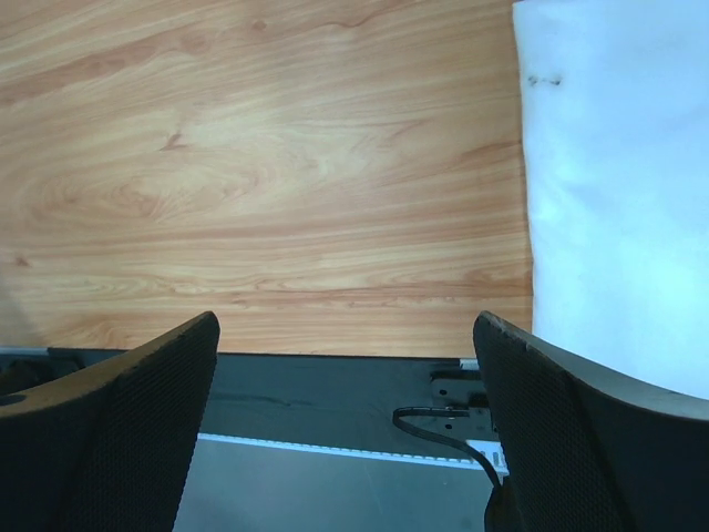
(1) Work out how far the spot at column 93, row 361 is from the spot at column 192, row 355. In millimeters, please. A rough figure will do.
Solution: 465 mm.
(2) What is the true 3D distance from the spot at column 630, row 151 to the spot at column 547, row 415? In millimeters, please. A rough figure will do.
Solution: 170 mm.
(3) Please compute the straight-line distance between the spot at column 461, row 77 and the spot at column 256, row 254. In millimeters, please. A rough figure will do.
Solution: 202 mm.
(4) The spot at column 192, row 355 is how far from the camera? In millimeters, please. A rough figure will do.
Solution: 123 mm.
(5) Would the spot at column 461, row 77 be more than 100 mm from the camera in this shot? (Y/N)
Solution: Y.
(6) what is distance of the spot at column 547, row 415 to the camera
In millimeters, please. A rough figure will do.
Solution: 95 mm.
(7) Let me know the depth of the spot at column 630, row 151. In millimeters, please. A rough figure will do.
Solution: 206 mm.
